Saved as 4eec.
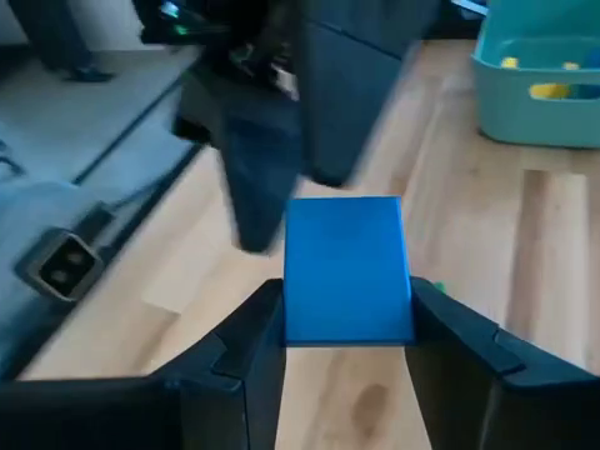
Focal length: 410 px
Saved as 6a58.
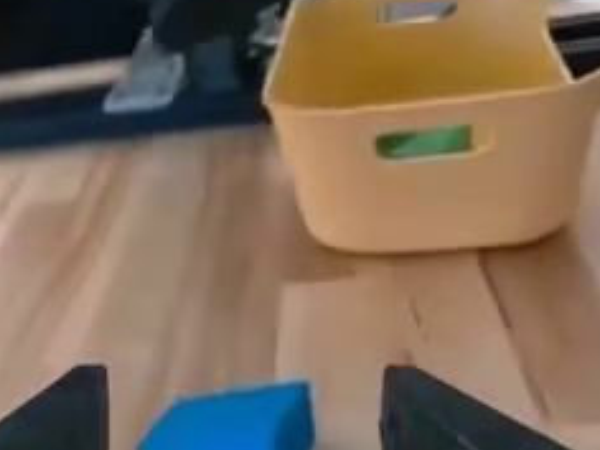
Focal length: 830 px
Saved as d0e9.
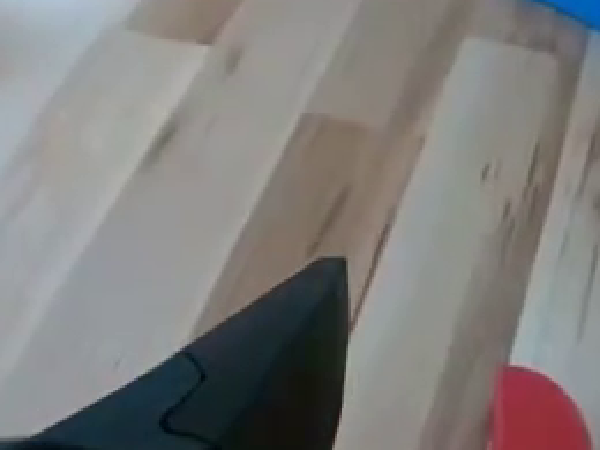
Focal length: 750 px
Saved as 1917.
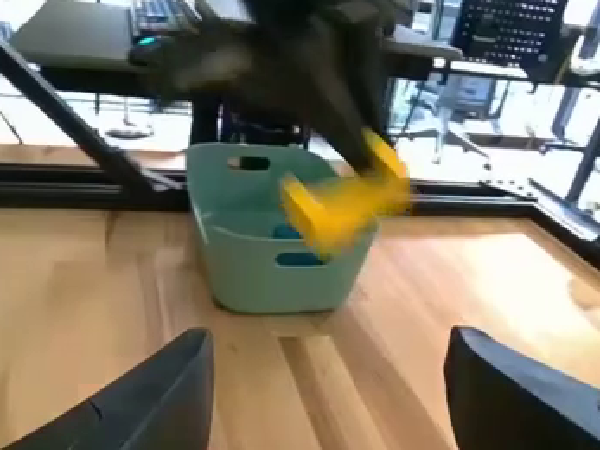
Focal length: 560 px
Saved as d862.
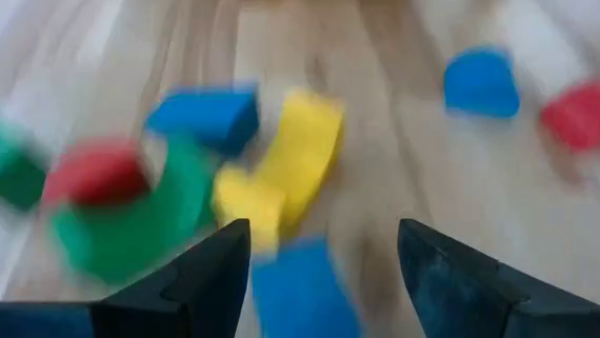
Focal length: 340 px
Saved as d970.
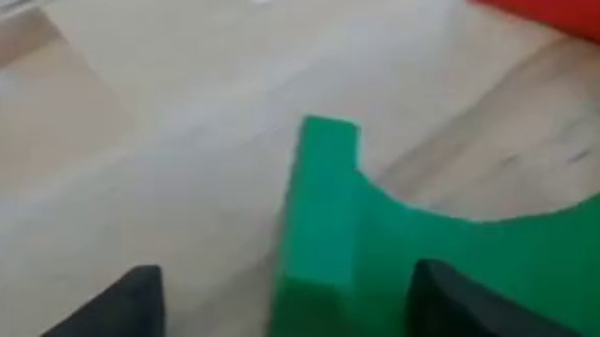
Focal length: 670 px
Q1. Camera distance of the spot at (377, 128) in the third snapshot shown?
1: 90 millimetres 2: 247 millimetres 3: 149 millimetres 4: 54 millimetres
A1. 2

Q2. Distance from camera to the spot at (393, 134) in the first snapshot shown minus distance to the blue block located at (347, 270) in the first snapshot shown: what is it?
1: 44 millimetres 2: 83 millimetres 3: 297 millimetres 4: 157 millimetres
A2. 3

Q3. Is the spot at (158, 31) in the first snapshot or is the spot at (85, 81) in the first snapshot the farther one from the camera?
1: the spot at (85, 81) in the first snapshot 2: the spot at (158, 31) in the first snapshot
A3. 1

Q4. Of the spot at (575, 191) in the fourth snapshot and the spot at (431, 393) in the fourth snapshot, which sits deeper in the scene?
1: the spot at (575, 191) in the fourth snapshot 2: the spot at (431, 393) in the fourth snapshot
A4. 1

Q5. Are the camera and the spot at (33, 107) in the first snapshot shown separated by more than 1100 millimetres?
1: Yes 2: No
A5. 1

